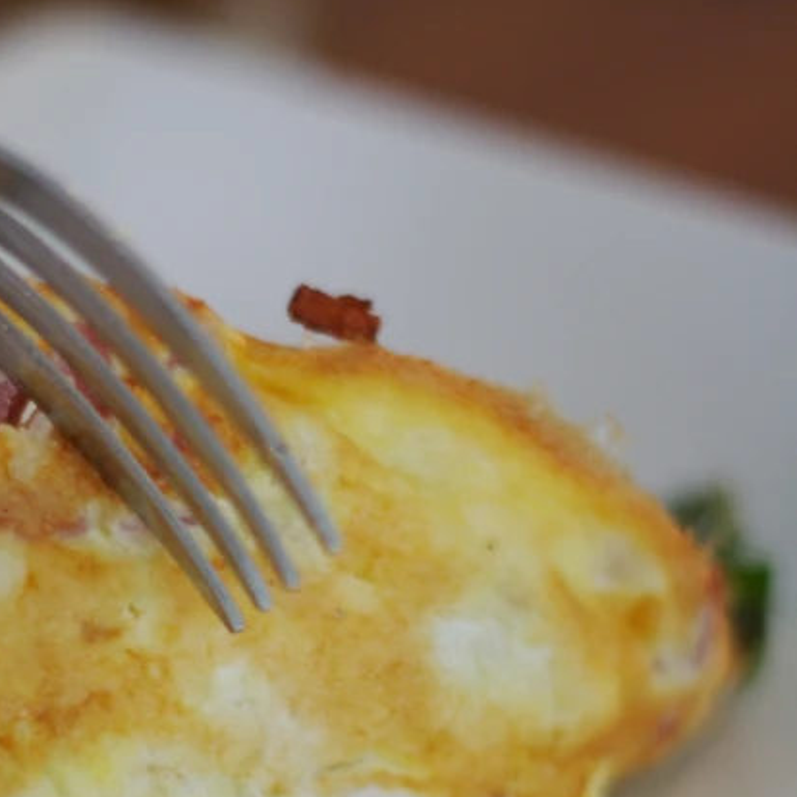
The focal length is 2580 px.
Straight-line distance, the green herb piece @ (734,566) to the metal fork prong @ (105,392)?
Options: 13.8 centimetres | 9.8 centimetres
9.8 centimetres
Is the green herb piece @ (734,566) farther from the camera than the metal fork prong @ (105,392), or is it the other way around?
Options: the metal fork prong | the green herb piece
the green herb piece
